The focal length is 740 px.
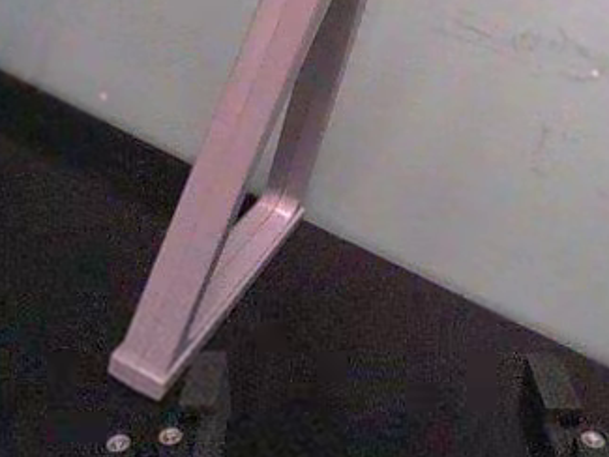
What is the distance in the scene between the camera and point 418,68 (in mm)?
396

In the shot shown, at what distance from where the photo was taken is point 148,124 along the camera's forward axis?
47.0cm

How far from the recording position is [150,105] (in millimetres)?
464

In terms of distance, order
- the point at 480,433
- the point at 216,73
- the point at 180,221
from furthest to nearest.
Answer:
the point at 216,73 → the point at 480,433 → the point at 180,221

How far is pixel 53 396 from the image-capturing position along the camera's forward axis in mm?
302

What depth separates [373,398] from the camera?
0.355 metres

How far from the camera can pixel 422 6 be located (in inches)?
15.01

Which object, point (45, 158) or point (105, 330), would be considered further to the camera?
point (45, 158)

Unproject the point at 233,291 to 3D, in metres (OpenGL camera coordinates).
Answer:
(-0.034, -0.029, -0.360)

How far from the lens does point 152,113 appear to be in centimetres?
46.6

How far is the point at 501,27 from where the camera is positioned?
0.374m

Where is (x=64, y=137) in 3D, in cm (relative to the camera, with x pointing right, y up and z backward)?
(-14.2, 5.5, -44.1)

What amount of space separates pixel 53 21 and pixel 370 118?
0.691 ft

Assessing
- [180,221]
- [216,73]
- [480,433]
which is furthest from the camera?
[216,73]

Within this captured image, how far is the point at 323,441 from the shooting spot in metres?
0.327

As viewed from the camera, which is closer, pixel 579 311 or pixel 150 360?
pixel 150 360

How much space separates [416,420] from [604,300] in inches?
5.74

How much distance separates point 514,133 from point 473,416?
14.9 cm

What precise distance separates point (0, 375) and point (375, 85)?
0.235 metres

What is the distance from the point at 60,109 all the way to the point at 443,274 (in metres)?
0.257

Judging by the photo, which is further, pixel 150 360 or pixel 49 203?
pixel 49 203

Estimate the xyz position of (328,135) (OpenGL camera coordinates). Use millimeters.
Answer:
(14, 55, -429)
